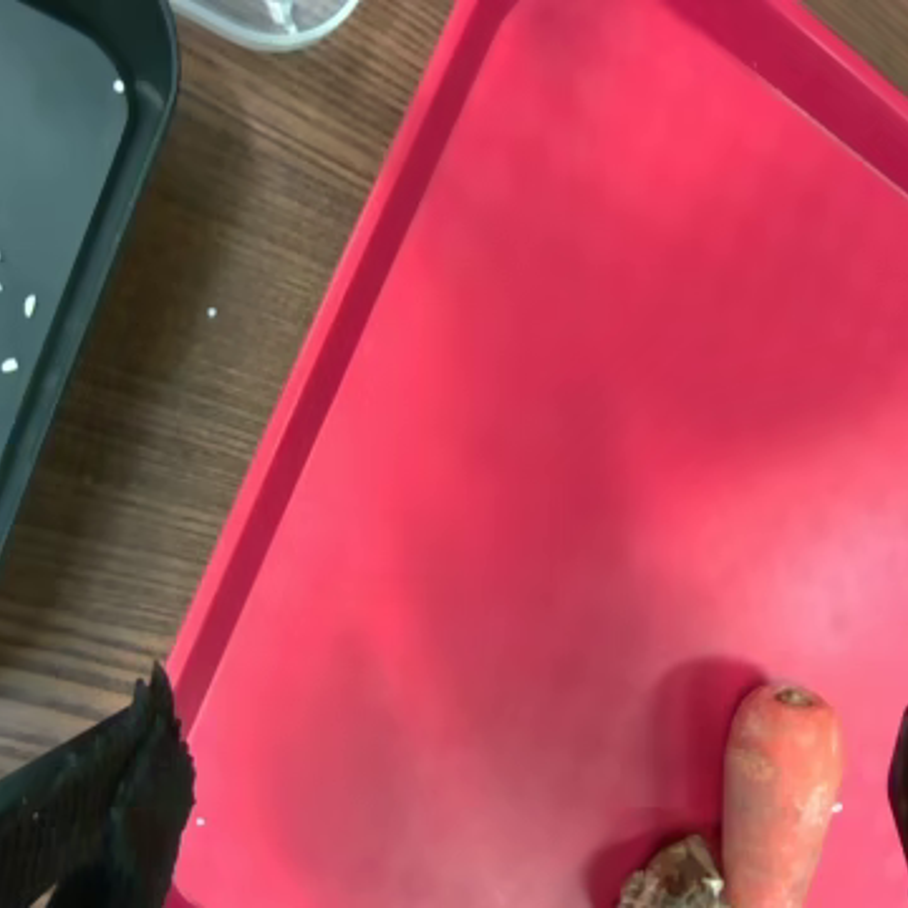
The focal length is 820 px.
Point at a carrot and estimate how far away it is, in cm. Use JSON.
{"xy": [783, 747], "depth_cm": 24.3}
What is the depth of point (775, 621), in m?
0.27
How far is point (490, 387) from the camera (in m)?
0.22
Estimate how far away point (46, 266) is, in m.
0.17
